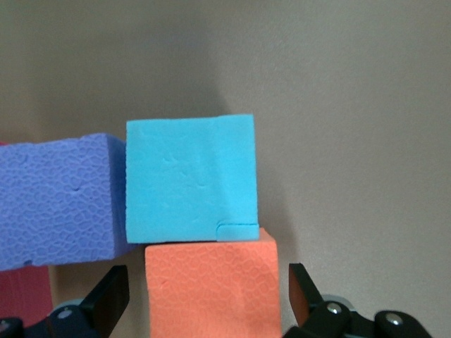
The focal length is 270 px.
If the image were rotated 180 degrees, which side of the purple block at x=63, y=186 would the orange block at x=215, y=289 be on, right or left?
left

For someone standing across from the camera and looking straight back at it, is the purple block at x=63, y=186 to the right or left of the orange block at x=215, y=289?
right

